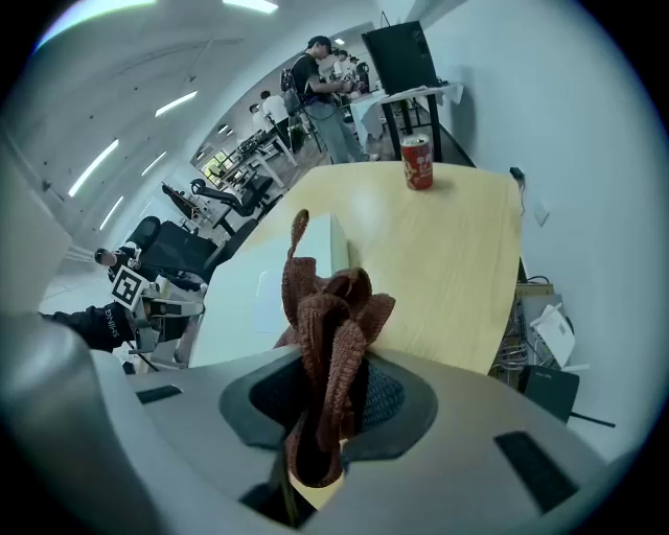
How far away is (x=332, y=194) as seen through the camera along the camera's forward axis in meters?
0.372

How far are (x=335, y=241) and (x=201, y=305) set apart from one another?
296mm

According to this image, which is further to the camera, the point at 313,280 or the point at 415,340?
the point at 415,340

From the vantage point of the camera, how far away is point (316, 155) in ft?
9.252

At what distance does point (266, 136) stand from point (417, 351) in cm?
330.5

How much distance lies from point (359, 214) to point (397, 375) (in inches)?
10.73

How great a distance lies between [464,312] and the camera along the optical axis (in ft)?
0.449

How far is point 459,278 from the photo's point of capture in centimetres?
15.7

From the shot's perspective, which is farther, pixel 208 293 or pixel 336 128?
pixel 336 128

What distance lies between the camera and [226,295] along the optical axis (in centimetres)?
25.5

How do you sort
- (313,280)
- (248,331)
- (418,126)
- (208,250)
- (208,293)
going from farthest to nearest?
(418,126) > (208,250) > (208,293) > (248,331) > (313,280)

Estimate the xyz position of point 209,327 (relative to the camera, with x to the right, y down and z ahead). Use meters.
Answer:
(-0.223, 0.117, 0.234)

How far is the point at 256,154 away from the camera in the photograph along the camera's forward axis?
203.1 centimetres

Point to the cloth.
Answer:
(330, 312)

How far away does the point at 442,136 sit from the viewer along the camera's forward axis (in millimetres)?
1465

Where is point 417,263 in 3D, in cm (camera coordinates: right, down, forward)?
(11.1, 0.0, 19.2)

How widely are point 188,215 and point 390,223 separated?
15.299ft

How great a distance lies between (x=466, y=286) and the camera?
0.148m
